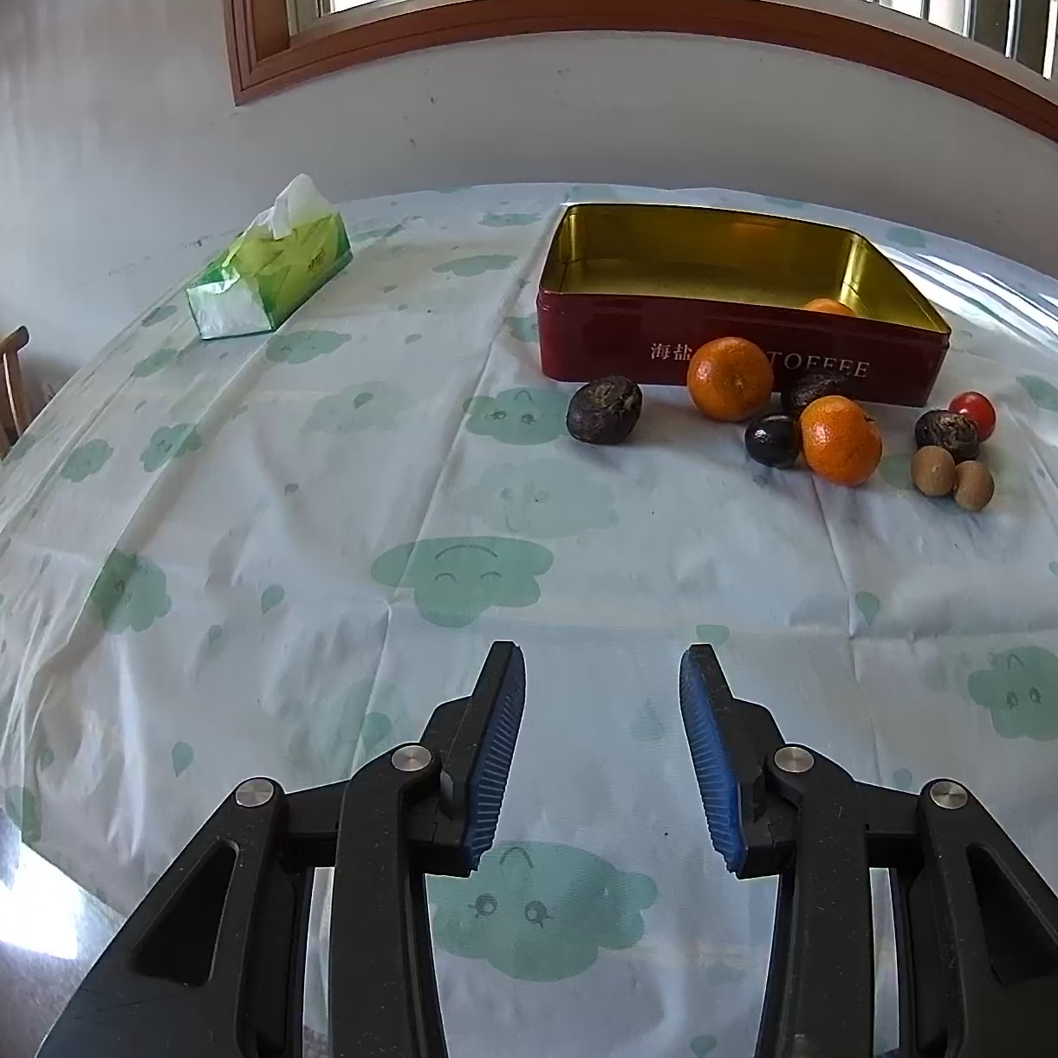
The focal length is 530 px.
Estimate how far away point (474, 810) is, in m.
0.070
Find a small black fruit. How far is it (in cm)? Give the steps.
Position in the image: (603, 410)
Edges: (569, 403), (639, 415)
Apparent span = sqrt((639 - 569)^2 + (415 - 403)^2) = 71 px
Real span ≈ 3.3 cm
Depth = focal length * real span / apparent span = 530 * 3.3 / 71 = 24.6 cm
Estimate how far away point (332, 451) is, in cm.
24.5
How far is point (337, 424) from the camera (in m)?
0.259
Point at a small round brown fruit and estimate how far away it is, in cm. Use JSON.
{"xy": [931, 469], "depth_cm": 21.4}
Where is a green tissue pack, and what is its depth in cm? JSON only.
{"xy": [295, 246], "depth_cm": 34.4}
